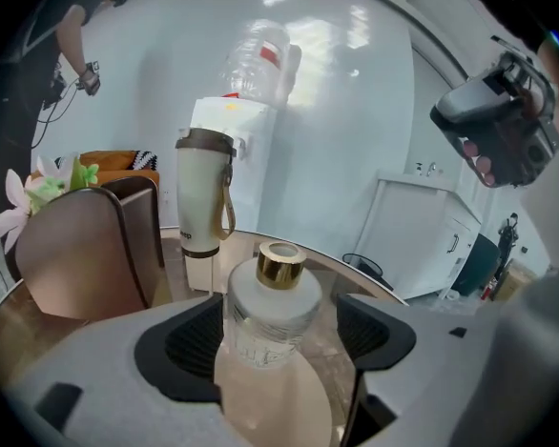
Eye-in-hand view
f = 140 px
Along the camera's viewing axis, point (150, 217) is 13.8cm out.
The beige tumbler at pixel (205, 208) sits 19.0cm from the camera.
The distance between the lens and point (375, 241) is 80.8cm.
